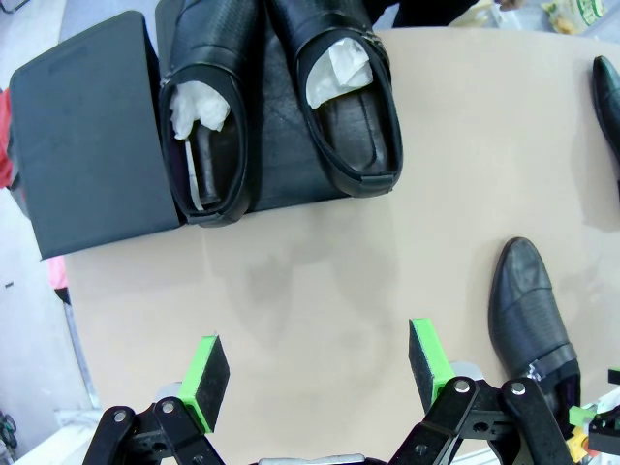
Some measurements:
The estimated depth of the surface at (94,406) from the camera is 141 centimeters.
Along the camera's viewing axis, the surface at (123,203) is 34 centimeters out.
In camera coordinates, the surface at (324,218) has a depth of 41 centimeters.
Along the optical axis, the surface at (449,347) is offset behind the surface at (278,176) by 6 centimeters.
